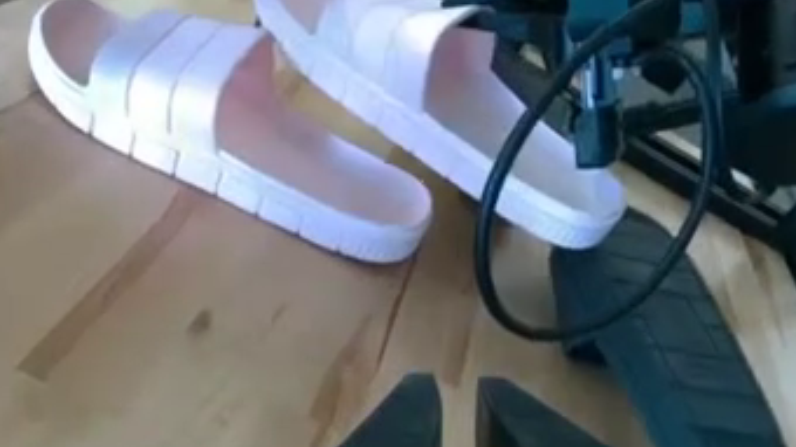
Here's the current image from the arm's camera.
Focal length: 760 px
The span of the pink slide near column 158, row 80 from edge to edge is 9.2 centimeters.
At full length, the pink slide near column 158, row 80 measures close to 24.1 centimeters.
